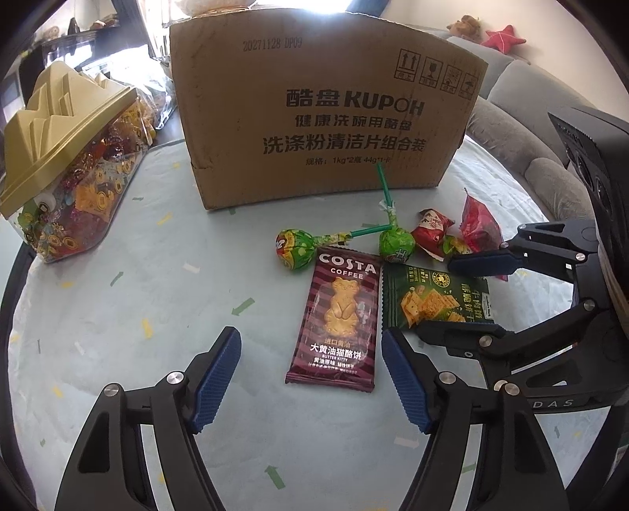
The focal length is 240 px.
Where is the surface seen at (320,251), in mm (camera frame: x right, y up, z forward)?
(6, 10, 159)

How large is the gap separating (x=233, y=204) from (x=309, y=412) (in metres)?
0.158

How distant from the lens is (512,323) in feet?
0.459

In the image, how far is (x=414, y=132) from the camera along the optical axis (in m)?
0.159

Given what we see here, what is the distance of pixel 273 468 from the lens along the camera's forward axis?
89mm

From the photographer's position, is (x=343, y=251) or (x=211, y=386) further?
(x=343, y=251)

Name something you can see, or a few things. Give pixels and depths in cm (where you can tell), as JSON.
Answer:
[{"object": "gold lid", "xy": [55, 148]}, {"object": "Costa biscuit packet", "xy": [334, 318], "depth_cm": 13.1}, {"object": "table", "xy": [118, 315], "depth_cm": 12.7}]

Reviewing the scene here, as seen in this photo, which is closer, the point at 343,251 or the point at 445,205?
the point at 343,251

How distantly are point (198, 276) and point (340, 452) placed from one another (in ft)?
0.451

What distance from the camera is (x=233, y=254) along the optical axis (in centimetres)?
16.1

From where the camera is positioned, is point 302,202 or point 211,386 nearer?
point 211,386

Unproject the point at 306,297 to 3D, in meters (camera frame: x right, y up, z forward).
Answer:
(-0.003, -0.018, 0.147)

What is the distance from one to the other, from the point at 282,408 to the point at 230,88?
178 mm

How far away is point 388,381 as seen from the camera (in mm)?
119

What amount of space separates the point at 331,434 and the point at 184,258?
0.148 m

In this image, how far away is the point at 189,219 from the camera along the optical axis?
0.584ft

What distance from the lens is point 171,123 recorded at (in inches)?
12.52

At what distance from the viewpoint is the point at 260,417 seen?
10.5 centimetres
